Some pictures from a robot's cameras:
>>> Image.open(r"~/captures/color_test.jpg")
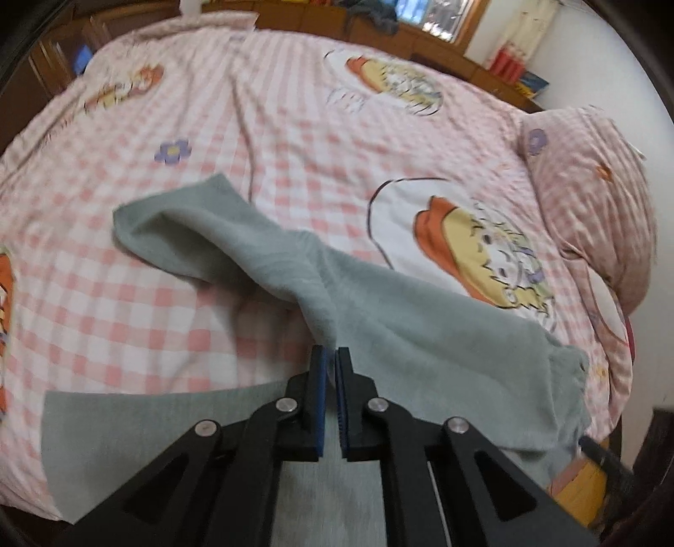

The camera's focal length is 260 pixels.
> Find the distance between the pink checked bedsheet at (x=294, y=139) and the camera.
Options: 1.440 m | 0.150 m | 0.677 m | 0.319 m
0.319 m
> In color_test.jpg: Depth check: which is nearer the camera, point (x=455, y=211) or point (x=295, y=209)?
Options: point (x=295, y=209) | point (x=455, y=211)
point (x=295, y=209)
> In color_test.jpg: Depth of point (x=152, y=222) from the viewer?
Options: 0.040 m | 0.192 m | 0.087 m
0.192 m
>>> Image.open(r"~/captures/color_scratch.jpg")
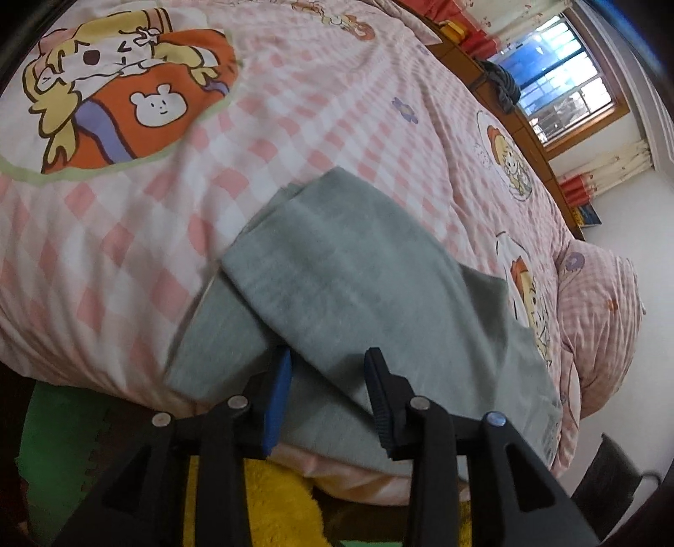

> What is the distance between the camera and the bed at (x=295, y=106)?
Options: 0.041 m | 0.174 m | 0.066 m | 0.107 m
0.174 m
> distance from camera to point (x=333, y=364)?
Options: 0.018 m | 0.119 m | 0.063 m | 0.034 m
0.119 m
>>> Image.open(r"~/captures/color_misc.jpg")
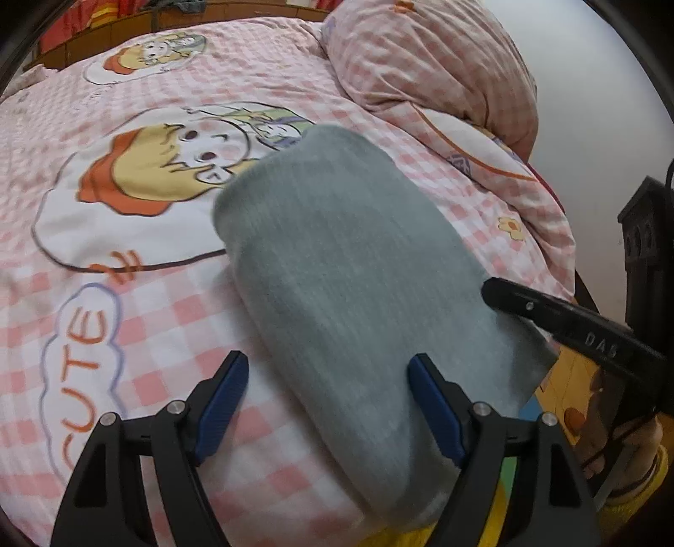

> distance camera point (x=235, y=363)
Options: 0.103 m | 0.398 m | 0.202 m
0.103 m
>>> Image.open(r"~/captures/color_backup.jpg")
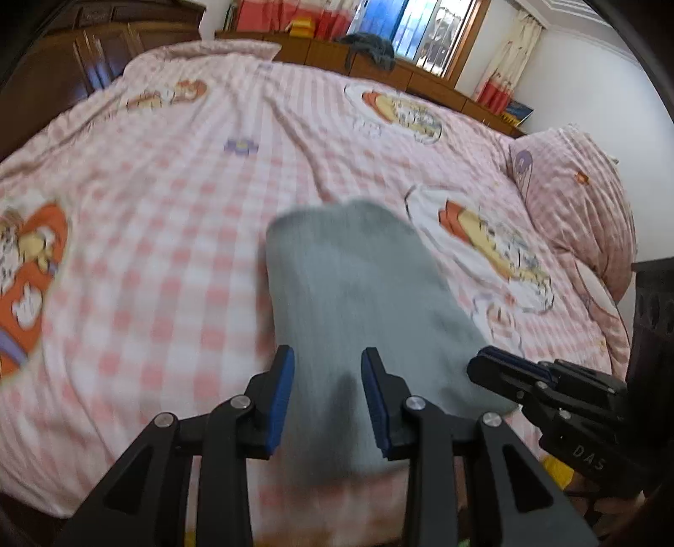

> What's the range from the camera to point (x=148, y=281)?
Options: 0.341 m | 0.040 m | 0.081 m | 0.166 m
0.166 m
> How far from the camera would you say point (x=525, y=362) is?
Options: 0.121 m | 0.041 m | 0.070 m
0.121 m
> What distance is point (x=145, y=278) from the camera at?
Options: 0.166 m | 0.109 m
0.166 m
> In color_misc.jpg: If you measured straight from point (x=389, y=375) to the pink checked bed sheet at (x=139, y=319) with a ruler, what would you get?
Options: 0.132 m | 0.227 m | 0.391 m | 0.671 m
0.132 m
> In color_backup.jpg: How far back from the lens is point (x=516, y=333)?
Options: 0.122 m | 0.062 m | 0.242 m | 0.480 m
0.242 m
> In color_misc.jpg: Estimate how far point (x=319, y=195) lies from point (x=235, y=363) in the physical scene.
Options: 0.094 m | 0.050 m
0.094 m
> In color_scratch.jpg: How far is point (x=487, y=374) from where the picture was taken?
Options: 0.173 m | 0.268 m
0.173 m
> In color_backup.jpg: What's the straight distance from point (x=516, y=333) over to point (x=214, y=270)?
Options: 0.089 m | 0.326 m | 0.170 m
0.326 m
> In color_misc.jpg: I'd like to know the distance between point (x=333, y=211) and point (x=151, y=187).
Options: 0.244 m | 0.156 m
0.156 m
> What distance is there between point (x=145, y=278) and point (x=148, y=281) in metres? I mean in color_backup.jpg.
0.006 m
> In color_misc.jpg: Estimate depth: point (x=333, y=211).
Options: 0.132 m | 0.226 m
0.132 m
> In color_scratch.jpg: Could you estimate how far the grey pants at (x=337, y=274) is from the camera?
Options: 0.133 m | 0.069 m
0.133 m
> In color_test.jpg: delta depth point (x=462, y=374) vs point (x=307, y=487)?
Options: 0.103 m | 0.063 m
0.063 m
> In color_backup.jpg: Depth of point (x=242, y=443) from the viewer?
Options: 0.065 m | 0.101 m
0.065 m
